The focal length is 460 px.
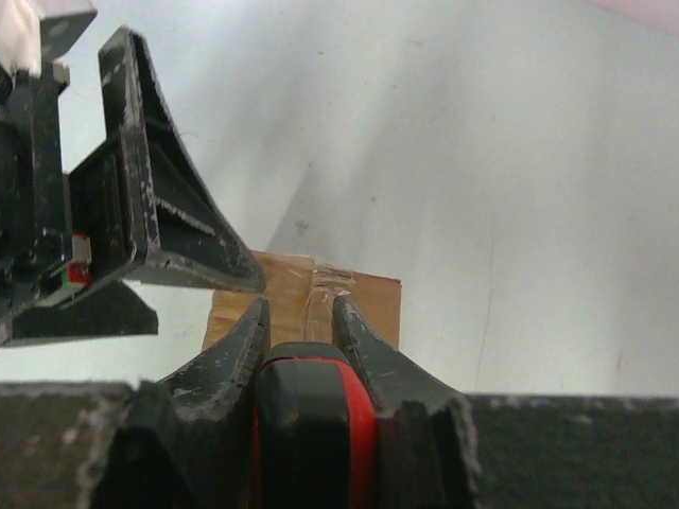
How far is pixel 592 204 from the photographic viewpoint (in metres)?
0.46

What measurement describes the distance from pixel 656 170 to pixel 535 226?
167mm

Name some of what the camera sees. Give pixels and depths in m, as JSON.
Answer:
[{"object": "red-and-black knife handle", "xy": [318, 425], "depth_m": 0.069}]

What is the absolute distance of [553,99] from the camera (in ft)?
1.65

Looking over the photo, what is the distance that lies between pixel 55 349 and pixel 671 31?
0.75 meters

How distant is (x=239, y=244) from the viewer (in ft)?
0.69

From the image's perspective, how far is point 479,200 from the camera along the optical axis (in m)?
0.43

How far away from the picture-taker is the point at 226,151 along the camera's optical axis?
0.40 metres

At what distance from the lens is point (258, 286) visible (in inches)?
8.45

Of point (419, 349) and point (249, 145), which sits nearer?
point (419, 349)

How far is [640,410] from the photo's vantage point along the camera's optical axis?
35 millimetres

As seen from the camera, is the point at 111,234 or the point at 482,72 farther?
the point at 482,72

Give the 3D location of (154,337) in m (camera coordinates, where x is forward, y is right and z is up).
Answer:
(0.325, -0.136, -0.061)

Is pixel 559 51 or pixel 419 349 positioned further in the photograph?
pixel 559 51

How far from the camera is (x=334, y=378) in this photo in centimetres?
7.7

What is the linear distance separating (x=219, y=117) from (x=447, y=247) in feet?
0.78

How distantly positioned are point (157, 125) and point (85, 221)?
1.89 inches

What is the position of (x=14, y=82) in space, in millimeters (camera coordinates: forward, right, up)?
(172, -131, 69)
